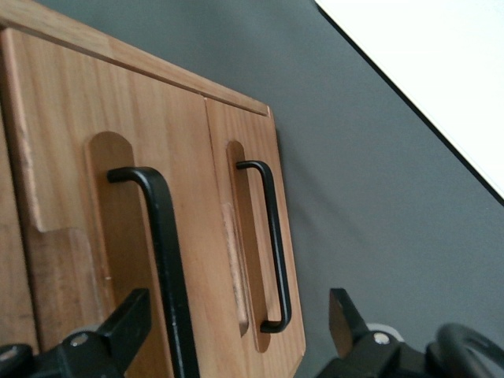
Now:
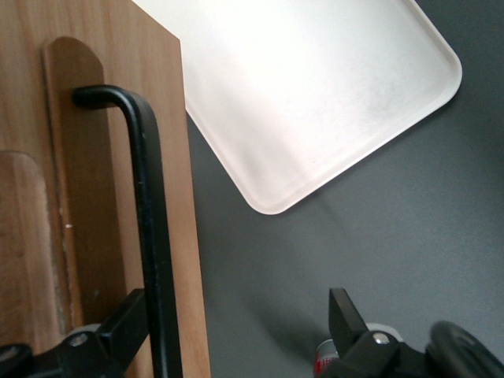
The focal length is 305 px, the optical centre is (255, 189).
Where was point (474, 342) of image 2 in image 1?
on the gripper
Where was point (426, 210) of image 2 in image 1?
out of view
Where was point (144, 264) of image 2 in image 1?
moved
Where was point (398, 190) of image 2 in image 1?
out of view
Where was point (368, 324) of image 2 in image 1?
on the gripper
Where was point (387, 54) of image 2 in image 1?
out of view
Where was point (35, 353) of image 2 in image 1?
on the gripper
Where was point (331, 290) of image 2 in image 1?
on the gripper
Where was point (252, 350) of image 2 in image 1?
out of view
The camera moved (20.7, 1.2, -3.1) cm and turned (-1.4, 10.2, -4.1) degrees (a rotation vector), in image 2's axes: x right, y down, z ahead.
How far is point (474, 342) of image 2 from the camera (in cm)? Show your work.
Match in image 1: it moves with the camera, so can't triangulate
Estimated depth ≈ 9.1 cm
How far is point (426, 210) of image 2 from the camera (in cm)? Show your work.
Match in image 1: out of view, so can't triangulate
Estimated depth ≈ 33.4 cm
